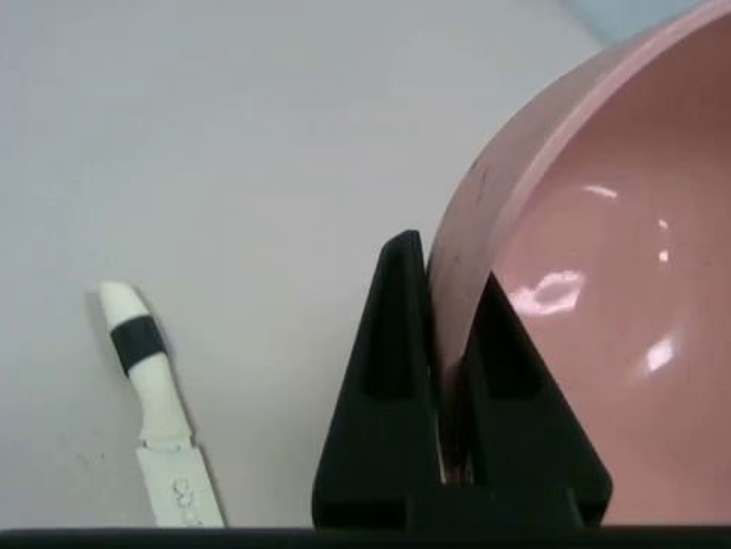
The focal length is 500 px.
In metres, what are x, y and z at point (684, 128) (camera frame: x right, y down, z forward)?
(0.085, -0.039, 0.128)

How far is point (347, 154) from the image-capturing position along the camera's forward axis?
420 mm

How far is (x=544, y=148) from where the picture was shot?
7.8 centimetres

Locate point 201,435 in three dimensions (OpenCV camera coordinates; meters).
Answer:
(-0.087, 0.086, 0.271)

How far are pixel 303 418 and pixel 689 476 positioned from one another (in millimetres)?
196

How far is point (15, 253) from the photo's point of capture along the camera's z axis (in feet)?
1.02

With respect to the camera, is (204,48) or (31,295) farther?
(204,48)

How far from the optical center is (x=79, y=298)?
30.2 centimetres

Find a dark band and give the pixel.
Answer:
[139,345]

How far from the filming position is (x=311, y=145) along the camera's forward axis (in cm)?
41.7

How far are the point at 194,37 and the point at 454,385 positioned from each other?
0.48 meters

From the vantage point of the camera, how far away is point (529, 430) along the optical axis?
0.07 metres

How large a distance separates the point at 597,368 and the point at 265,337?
8.12 inches

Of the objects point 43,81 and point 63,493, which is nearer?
point 63,493

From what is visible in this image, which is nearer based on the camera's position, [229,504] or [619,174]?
[619,174]

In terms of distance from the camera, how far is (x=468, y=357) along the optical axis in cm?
8.3

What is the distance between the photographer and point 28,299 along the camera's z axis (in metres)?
0.30
